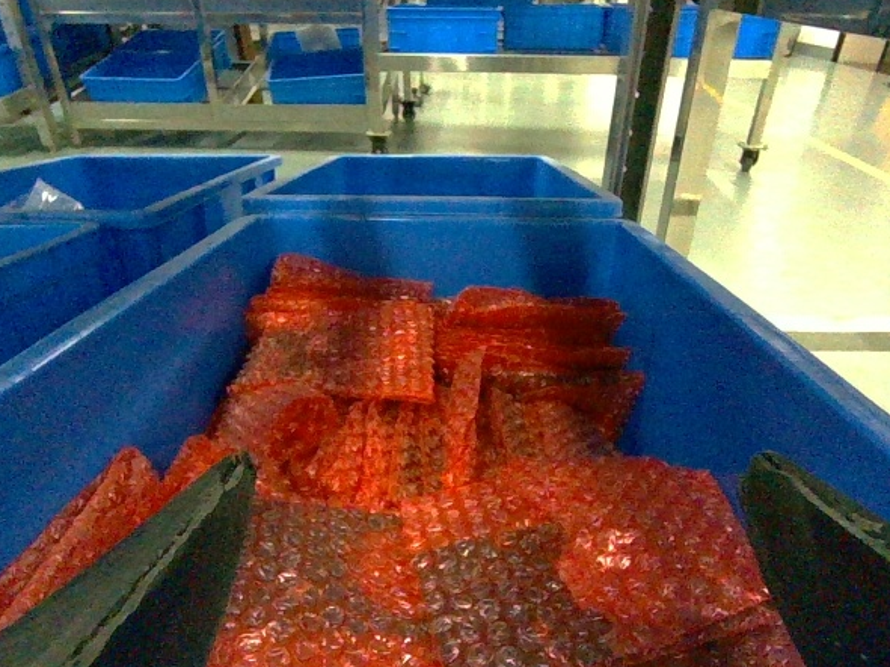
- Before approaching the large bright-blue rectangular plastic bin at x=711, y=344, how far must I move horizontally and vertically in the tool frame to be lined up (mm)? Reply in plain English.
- To line the gripper up with the large bright-blue rectangular plastic bin at x=711, y=344 in its own frame, it should move 137 millimeters right and 100 millimeters down.
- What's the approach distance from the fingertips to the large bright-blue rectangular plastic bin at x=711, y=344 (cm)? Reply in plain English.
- Depth-wise, along the approach, the large bright-blue rectangular plastic bin at x=711, y=344 lies in front of the fingers by 21.0 centimeters.
